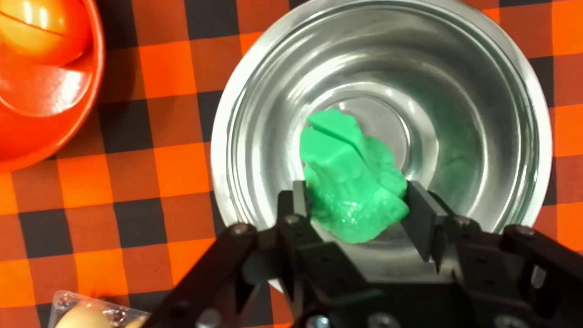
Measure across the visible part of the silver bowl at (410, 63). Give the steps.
Physical size ≈ 19.2 cm
Opposite edges: (217, 112), (548, 116)
Apparent size = sqrt((548 - 217)^2 + (116 - 112)^2) = 331 px
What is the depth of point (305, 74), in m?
0.21
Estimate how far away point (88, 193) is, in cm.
27.5
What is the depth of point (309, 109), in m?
0.23
